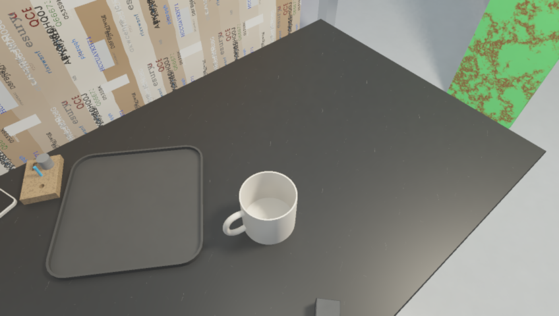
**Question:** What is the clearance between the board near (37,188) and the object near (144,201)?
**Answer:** 13 mm

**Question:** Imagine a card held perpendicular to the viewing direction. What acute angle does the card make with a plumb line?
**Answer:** 51 deg

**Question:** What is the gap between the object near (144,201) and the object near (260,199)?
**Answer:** 45 mm

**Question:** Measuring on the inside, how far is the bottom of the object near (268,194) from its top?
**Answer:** 78 mm

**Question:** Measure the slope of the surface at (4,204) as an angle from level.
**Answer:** 0 deg

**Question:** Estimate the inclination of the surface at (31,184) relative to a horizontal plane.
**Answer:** 0 deg

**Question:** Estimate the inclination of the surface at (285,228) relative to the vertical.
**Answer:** 1 deg

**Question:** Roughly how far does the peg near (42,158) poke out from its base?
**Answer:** 23 mm

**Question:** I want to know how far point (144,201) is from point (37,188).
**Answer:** 199 mm

